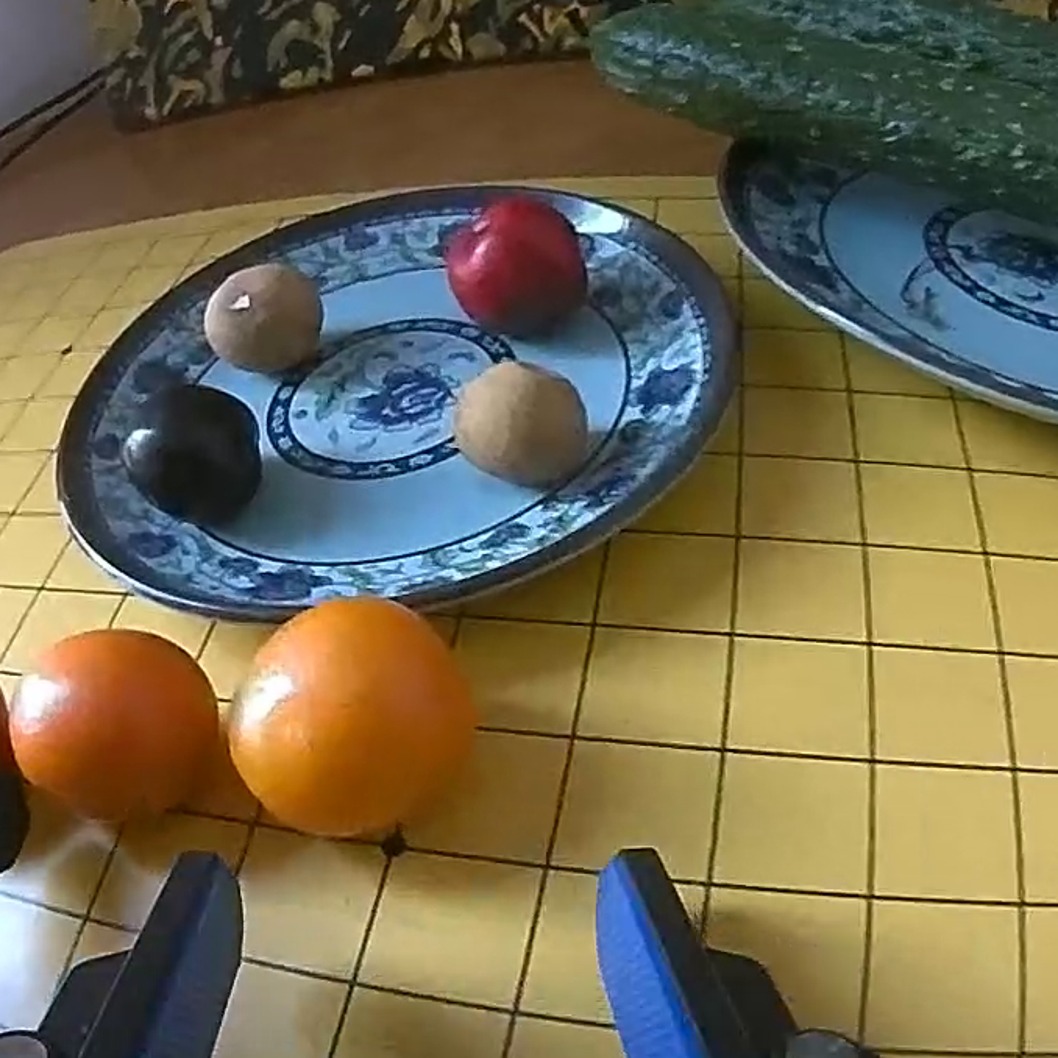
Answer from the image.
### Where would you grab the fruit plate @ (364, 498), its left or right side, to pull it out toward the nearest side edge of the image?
left

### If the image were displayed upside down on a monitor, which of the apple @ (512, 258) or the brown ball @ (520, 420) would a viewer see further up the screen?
the brown ball

